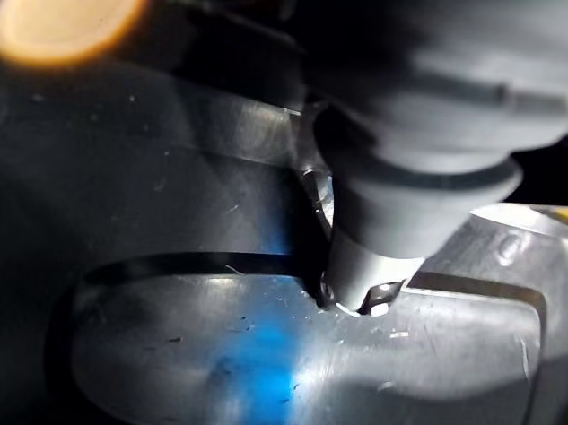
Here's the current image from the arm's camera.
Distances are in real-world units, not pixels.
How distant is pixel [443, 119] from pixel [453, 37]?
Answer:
Just about 1.7cm.
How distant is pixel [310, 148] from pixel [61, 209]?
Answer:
Just about 7.7cm.
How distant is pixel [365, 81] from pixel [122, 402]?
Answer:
Just about 12.2cm.
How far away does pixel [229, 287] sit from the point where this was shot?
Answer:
9.2cm from the camera.
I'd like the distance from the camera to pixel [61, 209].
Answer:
Approximately 8.2cm.
